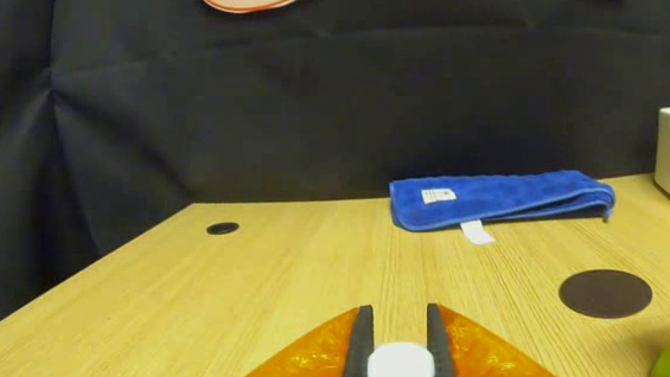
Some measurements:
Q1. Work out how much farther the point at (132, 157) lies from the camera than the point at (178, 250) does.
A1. 0.172m.

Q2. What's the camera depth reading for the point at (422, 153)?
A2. 0.689m.

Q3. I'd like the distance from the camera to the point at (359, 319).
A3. 0.139m.

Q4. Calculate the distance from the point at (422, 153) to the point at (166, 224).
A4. 0.527m.

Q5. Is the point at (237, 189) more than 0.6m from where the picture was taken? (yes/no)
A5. Yes.

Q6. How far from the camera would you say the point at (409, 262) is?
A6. 0.478m.

